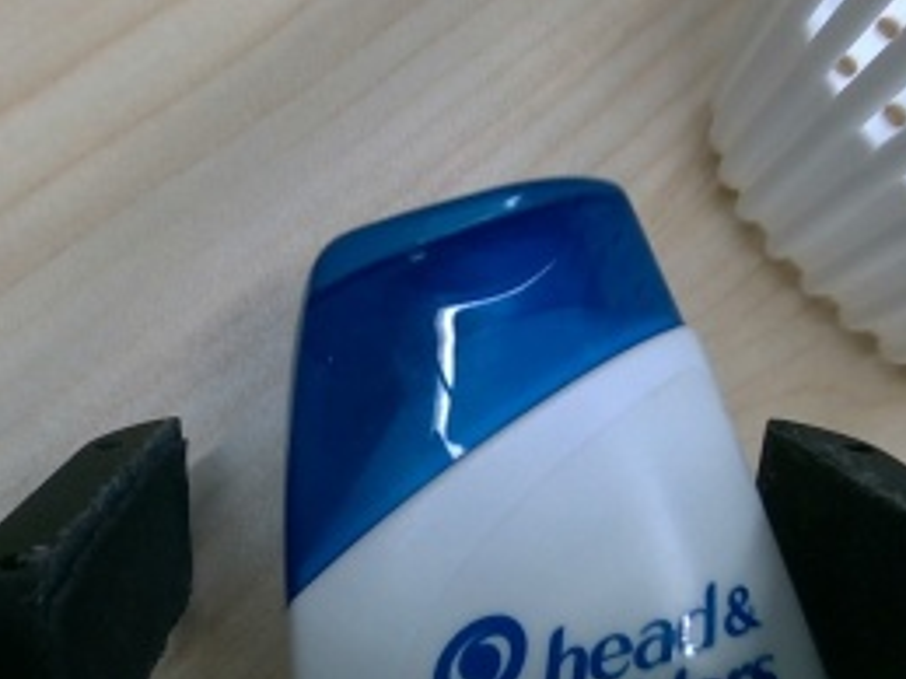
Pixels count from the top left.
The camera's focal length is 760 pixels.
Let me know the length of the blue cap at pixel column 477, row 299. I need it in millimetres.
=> That's around 45 millimetres.
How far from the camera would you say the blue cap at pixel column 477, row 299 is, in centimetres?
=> Depth: 7.9 centimetres.
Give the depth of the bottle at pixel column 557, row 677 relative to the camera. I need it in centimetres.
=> Looks like 7.3 centimetres.
